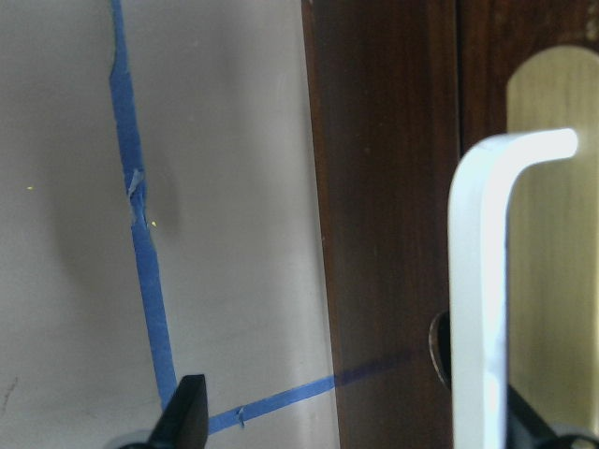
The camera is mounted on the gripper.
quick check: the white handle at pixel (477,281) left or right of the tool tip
right
